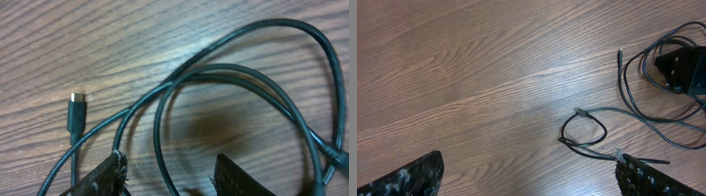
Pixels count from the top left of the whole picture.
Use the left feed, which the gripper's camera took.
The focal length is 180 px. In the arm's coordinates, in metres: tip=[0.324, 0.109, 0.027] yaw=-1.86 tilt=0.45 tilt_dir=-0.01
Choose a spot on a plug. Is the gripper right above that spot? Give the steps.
Plug: pixel (76, 111)
Going straight down, the gripper lands at: (179, 144)
Error right in the image ≈ -0.083 m
Error up in the image ≈ 0.022 m
Image right, in the arm's axes = (cos(yaw), sin(yaw)) = (cos(-1.86), sin(-1.86)) = (-0.285, -0.958)
Image up, in the arm's axes = (-sin(yaw), cos(yaw)) = (0.958, -0.285)
Move = error right × image right + error up × image up = -0.083 × (-0.285, -0.958) + 0.022 × (0.958, -0.285) = (0.045, 0.073) m
New position = tip + move = (0.324, 0.109) + (0.045, 0.073) = (0.369, 0.182) m
Distance to move = √(0.045² + 0.073²) = 0.086 m
Lined up (within 0.02 m)? 0.086 ≥ 0.02, so no
